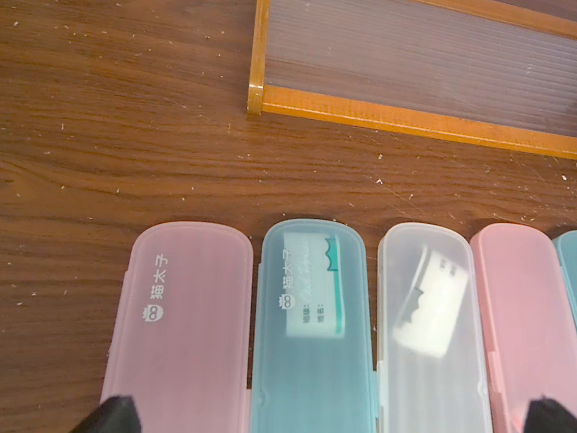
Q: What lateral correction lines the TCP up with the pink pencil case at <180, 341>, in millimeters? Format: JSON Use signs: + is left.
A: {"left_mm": 95}
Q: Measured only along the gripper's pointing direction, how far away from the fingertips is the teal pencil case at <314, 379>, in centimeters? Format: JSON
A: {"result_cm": 9.6}
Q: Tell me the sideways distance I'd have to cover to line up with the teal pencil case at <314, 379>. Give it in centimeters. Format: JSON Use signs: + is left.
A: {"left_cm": 1.7}
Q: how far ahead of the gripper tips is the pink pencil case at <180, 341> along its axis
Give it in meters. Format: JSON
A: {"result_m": 0.097}
